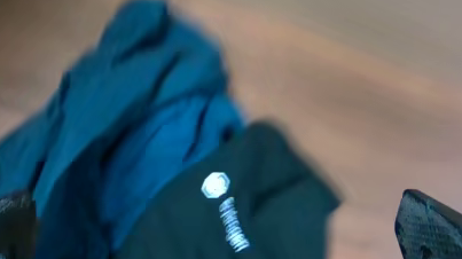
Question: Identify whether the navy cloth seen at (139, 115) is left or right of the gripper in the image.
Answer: The navy cloth seen at (139, 115)? left.

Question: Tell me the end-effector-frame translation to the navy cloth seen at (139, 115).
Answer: Shift 0.089 meters left, 0.150 meters down and 0.282 meters forward.

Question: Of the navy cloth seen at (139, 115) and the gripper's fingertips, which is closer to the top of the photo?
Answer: The navy cloth seen at (139, 115) is nearer the top of the photo than the gripper's fingertips.

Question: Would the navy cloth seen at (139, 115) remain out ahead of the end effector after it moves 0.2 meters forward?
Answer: yes

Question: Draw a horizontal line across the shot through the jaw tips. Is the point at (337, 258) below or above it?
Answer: The point at (337, 258) appears below the jaw tips in the shot.

